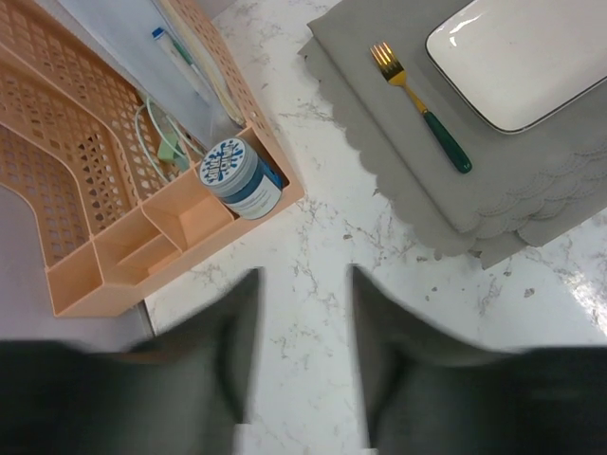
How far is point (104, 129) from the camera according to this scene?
1.947 ft

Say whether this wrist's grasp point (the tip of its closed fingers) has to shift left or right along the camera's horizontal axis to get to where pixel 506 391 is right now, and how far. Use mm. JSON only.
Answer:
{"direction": "right", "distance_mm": 30}

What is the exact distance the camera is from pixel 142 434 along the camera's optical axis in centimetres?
7.1

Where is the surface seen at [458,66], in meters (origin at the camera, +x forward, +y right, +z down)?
(0.391, 0.159, -0.172)

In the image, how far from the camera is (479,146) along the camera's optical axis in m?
0.388

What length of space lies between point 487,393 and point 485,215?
0.344 meters

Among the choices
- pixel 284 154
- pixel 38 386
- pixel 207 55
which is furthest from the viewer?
pixel 284 154

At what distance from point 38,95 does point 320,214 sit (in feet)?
1.383

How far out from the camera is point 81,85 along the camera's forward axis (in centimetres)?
45.6

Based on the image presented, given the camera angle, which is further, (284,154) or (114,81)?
(114,81)

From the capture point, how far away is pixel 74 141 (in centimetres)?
51.2

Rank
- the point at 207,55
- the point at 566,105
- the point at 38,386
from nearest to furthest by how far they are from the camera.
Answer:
the point at 38,386
the point at 566,105
the point at 207,55

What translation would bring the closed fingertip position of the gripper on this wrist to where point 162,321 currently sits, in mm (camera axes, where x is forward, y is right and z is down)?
(-59, -34, 4)

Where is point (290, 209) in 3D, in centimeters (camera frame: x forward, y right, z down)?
(45.9, -2.2, -2.4)

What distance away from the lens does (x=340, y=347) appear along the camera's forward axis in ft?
1.317

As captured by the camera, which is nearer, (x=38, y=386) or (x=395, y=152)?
(x=38, y=386)

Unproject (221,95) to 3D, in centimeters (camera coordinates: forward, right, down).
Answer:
(38.8, -9.1, -14.0)

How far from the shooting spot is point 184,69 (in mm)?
457

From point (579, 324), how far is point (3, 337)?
56.2cm

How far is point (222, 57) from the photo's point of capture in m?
0.479

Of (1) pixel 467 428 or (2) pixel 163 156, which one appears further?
(2) pixel 163 156

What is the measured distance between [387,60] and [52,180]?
50.3 centimetres

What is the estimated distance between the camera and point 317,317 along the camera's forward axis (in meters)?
0.418

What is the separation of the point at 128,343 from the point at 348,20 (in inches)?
19.74

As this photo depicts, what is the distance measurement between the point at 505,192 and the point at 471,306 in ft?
0.388

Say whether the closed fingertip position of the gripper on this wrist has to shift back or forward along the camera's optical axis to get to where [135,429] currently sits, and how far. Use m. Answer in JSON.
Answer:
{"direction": "back", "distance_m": 0.081}

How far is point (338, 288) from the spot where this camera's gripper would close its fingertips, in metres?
0.274
